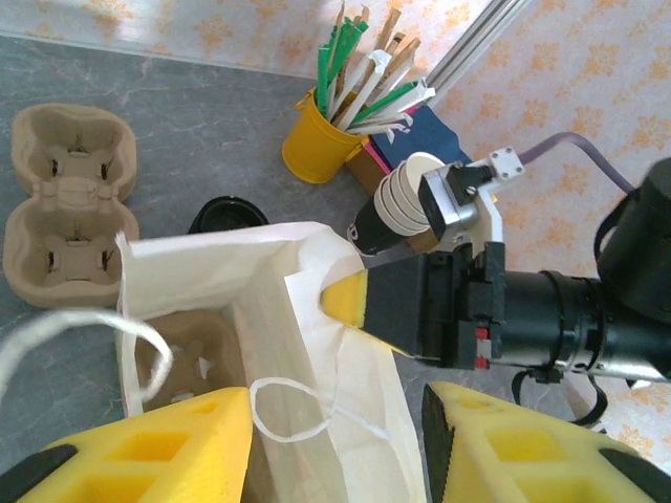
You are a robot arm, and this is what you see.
If you stretched a string from the point at (36, 300) straight to the point at (245, 171), how long would it be in millimeters?
about 311 mm
Estimate the camera's range to the point at (245, 171). Use millimeters.
about 583 mm
What is the depth value of the point at (601, 82) in millimeters?
about 648 mm
Tell me the depth offset from the point at (630, 205) to the point at (645, 129). Use millimeters.
about 416 mm
I'm wondering how far the point at (596, 44) is from the point at (645, 129). Use millimeters.
about 160 mm
Tell me how far into the scene the point at (590, 21) sits, measured from the camera. Use millimeters.
about 651 mm
